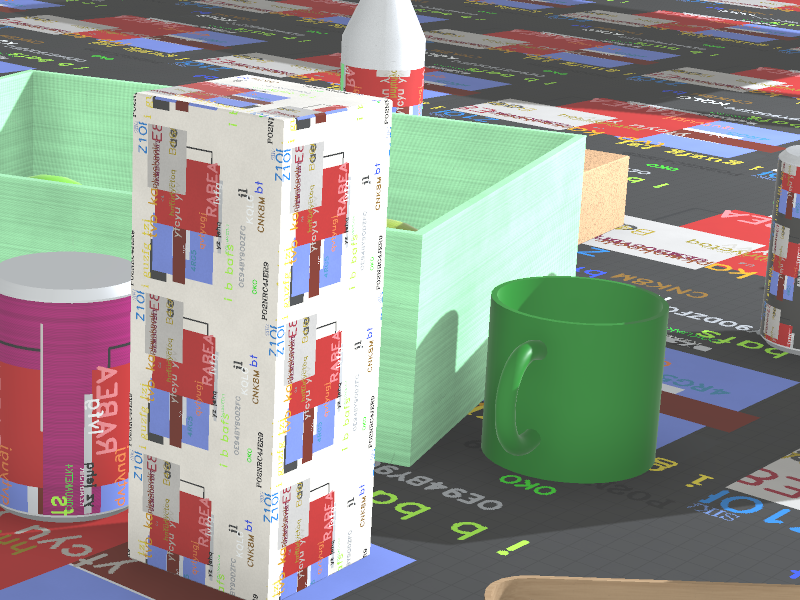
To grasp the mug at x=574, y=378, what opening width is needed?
about 3.5 in
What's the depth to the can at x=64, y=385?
about 33.3 in
